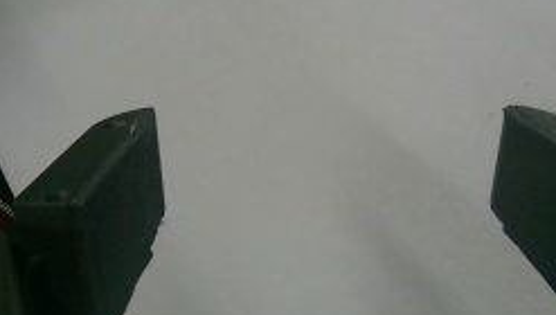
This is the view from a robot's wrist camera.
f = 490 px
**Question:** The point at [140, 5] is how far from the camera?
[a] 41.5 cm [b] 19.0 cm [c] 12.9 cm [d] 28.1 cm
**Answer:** [d]

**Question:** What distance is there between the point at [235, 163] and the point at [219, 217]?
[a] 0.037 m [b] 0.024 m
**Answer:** [b]

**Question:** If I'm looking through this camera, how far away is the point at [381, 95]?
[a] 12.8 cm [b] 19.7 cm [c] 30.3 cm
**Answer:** [b]

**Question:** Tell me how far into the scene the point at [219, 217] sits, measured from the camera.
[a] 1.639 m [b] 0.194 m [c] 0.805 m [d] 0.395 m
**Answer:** [b]

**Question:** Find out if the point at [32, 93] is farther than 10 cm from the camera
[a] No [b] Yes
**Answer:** [b]

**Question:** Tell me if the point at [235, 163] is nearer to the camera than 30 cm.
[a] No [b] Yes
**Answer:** [b]

